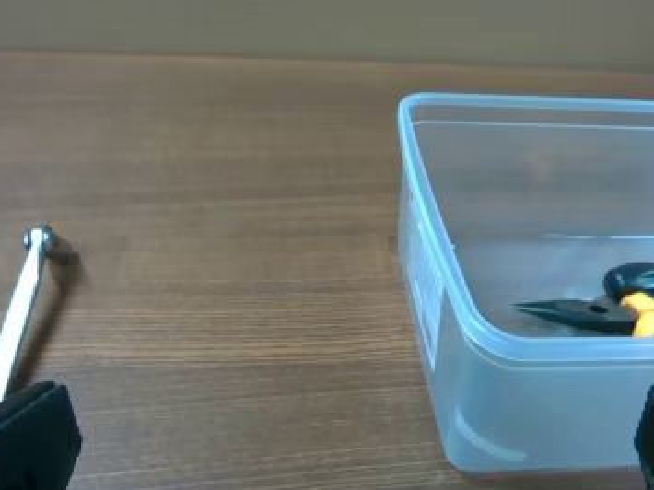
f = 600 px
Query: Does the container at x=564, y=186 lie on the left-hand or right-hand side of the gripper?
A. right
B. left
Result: A
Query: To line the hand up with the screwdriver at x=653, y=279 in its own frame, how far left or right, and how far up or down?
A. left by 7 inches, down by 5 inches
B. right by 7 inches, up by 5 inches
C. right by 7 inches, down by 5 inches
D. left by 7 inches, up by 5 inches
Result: C
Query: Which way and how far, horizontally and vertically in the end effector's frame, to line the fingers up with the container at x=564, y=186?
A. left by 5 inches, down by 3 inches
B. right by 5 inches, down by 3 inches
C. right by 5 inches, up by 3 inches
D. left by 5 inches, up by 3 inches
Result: B
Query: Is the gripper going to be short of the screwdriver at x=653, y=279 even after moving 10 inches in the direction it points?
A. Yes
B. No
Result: B
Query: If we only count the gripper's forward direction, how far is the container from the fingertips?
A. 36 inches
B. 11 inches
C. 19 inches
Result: B
